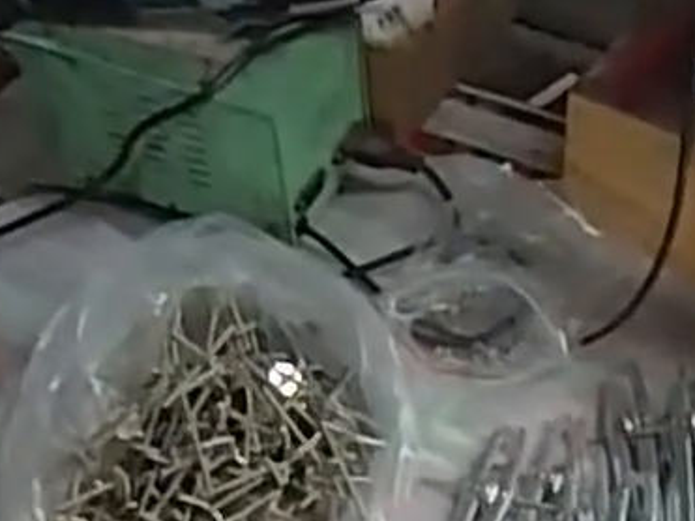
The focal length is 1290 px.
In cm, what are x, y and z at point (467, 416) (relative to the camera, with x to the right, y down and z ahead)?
(5.5, 7.2, 58.9)

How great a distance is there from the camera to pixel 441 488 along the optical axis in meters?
0.569

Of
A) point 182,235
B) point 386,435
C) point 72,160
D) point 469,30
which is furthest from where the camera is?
point 469,30

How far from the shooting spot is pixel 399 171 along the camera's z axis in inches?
26.87

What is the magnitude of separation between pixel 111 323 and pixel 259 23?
0.539 ft

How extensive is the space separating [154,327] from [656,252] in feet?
0.773

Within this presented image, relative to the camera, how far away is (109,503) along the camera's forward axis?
0.555 m

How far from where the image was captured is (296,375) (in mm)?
571

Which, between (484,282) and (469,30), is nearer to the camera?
(484,282)

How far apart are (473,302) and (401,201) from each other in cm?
8.9

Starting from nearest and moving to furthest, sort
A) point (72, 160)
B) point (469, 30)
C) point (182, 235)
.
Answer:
1. point (182, 235)
2. point (72, 160)
3. point (469, 30)

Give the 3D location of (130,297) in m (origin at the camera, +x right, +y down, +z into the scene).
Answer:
(-0.098, 0.017, 0.588)

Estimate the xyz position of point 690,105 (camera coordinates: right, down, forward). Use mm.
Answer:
(155, -70, 580)

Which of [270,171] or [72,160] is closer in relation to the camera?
[270,171]

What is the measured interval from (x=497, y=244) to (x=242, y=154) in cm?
13.2

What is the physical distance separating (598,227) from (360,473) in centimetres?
17.2

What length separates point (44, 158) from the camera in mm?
716

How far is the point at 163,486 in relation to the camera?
21.71 inches

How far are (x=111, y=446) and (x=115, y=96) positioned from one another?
182mm

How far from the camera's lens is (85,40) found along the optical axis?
0.644m

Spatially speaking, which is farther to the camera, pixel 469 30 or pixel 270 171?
pixel 469 30

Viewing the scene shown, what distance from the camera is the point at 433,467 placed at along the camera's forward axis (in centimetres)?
57.6

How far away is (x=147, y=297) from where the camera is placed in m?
0.585
